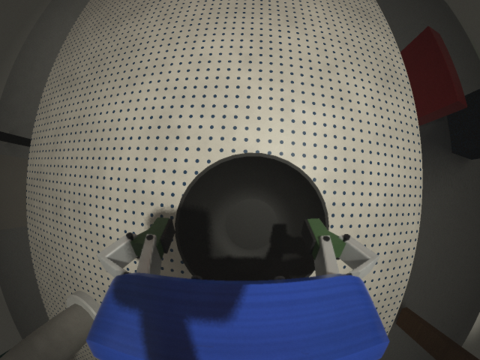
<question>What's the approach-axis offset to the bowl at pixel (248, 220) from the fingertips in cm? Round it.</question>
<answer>about 5 cm</answer>
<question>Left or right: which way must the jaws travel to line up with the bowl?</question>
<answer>right</answer>
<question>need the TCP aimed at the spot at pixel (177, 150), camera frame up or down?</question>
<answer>up</answer>
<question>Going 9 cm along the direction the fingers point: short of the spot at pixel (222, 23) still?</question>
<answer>yes</answer>
